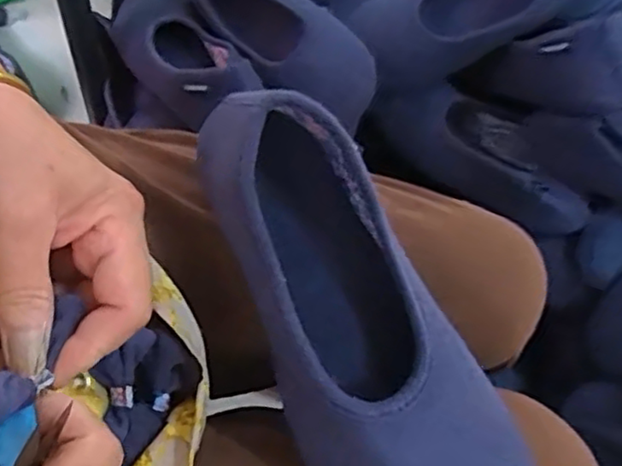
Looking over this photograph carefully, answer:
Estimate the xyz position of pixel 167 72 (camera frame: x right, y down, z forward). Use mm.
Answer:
(-141, -151, 617)

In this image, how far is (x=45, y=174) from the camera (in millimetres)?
234

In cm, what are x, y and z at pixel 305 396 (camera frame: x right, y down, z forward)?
(-0.6, 7.7, 30.8)

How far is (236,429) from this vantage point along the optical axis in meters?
0.362

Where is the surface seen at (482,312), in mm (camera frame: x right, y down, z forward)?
(92, 48, 411)

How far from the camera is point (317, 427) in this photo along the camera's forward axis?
304 millimetres

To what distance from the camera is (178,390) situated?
1.093 feet

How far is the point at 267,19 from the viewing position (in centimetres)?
67.1

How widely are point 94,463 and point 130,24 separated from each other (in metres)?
0.571

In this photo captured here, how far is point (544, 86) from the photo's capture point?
0.682 m

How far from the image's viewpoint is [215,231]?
371 mm

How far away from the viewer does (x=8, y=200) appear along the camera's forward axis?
8.73 inches

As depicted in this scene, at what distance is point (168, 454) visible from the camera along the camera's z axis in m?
0.313
